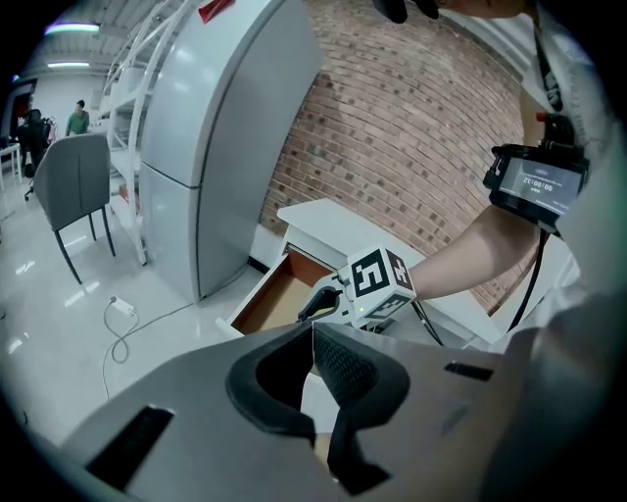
Q: Depth estimate for the brick wall at pixel (411, 137), please.
Options: 626 millimetres | 341 millimetres
A: 626 millimetres
Q: Please give distance of the tall grey cabinet at pixel (216, 127) from the brick wall at pixel (411, 137).
Options: 1835 millimetres | 491 millimetres | 949 millimetres
A: 949 millimetres
Q: Tell me how far into the scene the tall grey cabinet at pixel (216, 127) sits, measured from the camera.
Options: 601 millimetres | 1048 millimetres | 344 millimetres
A: 344 millimetres
